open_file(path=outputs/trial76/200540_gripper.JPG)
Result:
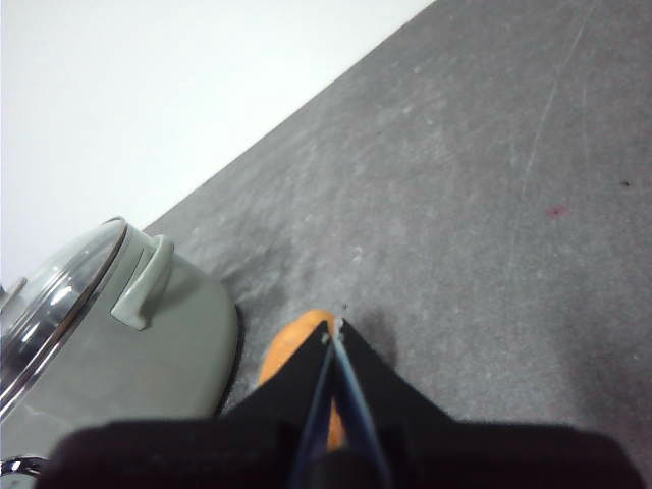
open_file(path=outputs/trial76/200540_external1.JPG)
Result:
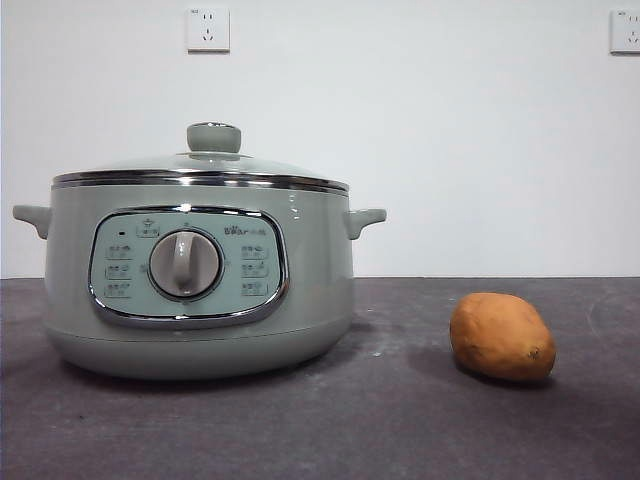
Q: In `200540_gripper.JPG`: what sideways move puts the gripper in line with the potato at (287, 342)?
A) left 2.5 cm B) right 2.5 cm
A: A)
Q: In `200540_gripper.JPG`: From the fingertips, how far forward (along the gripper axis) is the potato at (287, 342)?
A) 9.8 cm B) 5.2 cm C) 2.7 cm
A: A)
